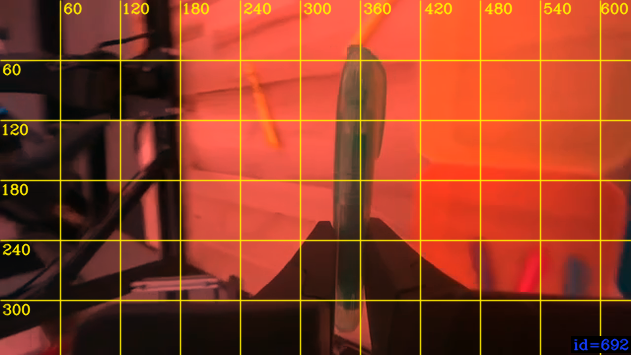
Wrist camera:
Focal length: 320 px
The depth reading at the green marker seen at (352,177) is 91 millimetres.
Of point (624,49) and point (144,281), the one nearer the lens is point (624,49).
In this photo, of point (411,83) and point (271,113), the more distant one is point (271,113).
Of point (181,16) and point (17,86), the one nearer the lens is point (17,86).
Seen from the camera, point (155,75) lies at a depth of 593 millimetres.
